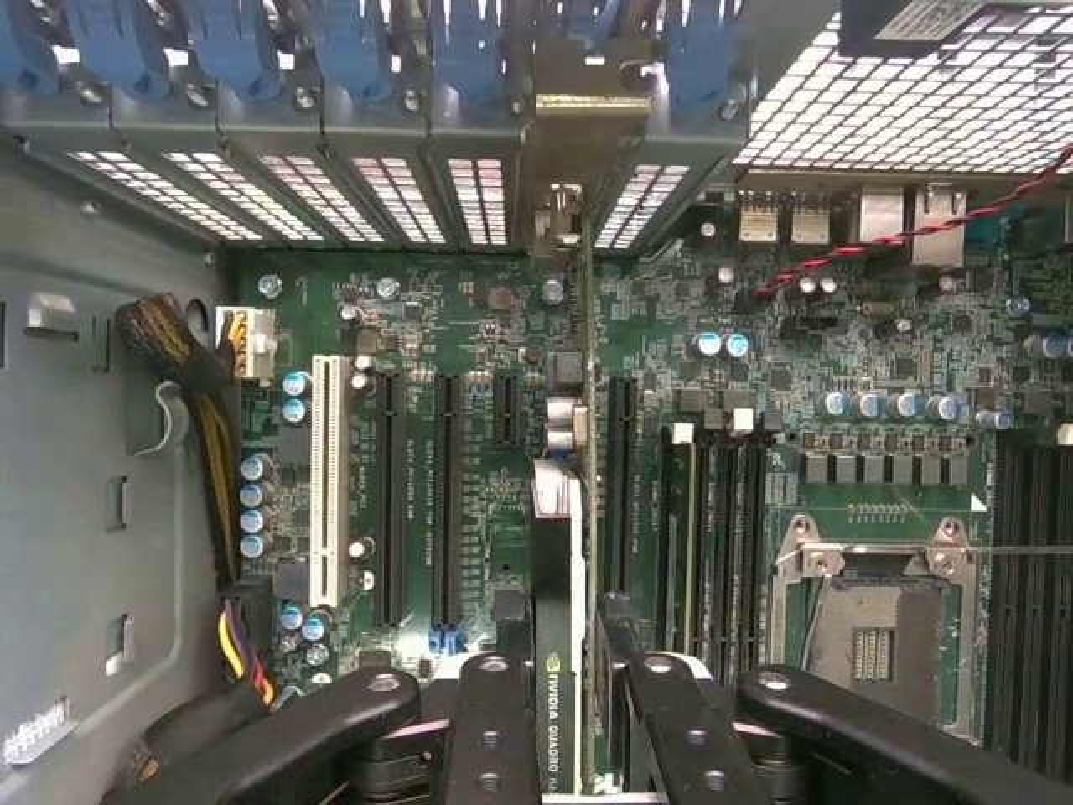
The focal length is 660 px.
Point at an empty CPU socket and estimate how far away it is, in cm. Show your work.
Position in the image: (872, 629)
Edge pixels: (770, 613), (974, 626)
Size in pixels = sqrt((974 - 770)**2 + (626 - 613)**2) = 204 px
Real size ~ 7.7 cm
Depth = focal length * real size / size in pixels = 660 * 7.7 / 204 = 24.9 cm
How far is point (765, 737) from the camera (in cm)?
9.6
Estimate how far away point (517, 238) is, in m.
0.21
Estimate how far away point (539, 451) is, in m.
0.23
